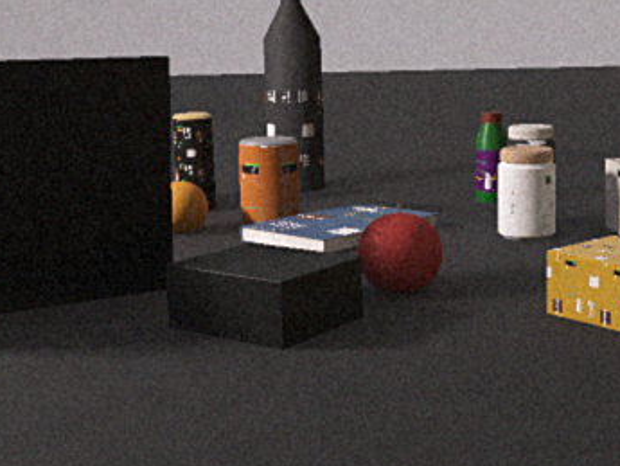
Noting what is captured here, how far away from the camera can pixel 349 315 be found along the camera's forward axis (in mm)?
915

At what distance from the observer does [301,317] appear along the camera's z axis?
864 mm

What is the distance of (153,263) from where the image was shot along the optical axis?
3.439ft

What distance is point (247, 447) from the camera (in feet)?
2.170

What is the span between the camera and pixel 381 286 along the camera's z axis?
39.21 inches

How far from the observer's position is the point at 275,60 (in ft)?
5.268

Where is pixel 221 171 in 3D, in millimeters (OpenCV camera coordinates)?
(-153, -108, 1895)

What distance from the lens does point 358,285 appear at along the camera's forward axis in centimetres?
92.1

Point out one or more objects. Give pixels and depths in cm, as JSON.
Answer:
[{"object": "book", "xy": [322, 227], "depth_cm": 125.9}, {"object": "jar", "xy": [527, 193], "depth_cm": 120.8}, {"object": "can", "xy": [268, 179], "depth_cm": 134.1}]

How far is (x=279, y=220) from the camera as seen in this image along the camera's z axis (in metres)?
1.315

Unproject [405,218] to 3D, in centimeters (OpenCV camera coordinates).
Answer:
(8.9, -1.3, 99.0)
